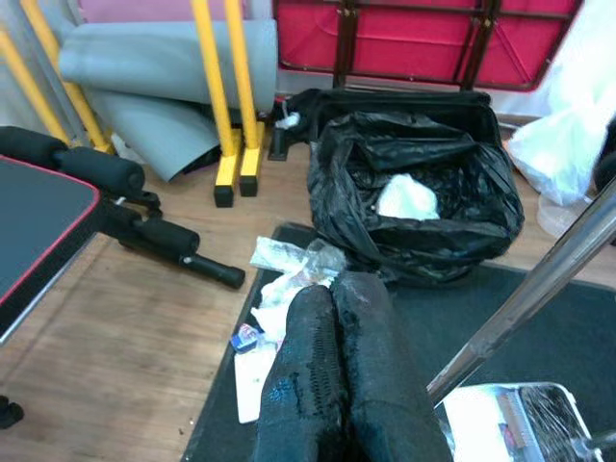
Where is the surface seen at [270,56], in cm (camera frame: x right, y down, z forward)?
(-11.5, -46.8, 103.2)

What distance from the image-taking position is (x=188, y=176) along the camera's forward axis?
117.4cm

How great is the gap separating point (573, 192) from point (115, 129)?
4.209 ft

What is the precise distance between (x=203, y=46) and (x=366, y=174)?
499 millimetres

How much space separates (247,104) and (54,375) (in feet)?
2.585

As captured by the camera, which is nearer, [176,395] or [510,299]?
[510,299]

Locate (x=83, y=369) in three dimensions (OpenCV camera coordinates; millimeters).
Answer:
(-492, 293, 818)

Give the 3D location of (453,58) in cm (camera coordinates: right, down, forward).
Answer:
(39.8, -49.4, 110.0)

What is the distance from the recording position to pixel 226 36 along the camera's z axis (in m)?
0.949

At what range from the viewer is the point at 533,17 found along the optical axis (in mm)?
1002

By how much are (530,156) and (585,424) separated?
703 millimetres

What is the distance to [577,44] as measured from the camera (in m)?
1.058

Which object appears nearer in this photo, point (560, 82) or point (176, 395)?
point (176, 395)

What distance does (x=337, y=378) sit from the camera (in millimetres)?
67

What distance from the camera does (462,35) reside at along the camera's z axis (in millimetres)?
1051

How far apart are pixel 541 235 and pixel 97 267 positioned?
3.847 feet

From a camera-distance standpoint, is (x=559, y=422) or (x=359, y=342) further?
(x=559, y=422)

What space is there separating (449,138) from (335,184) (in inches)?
13.22

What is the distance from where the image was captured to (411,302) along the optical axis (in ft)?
2.954

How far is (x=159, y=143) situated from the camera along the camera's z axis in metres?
1.057

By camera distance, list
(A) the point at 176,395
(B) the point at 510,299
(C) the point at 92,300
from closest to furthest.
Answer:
(B) the point at 510,299
(A) the point at 176,395
(C) the point at 92,300

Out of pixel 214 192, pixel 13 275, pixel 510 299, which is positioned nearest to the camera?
pixel 510 299

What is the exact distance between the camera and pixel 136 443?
72.9 centimetres
